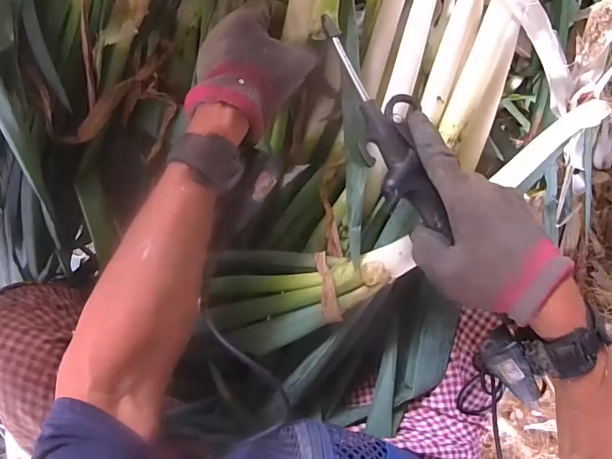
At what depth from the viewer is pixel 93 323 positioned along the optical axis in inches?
9.99

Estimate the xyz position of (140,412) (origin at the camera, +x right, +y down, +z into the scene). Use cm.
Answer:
(-10.3, 12.2, 25.4)

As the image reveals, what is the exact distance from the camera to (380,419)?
409mm

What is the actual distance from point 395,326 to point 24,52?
0.452 metres

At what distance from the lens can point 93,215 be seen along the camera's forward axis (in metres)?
0.408

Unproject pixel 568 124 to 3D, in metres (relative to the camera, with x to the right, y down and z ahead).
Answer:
(0.295, -0.104, 0.416)

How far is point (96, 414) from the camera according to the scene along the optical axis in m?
0.228

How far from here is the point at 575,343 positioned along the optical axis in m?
0.258

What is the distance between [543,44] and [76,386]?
0.507 m

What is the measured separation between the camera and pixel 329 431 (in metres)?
0.303

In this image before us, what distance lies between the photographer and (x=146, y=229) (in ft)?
0.909

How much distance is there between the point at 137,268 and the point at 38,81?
205 mm

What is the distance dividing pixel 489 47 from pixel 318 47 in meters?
0.179

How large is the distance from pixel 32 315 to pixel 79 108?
19.9cm

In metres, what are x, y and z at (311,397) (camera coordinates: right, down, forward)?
(0.009, 0.178, 0.440)

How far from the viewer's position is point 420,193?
1.047ft

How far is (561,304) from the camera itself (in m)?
0.263
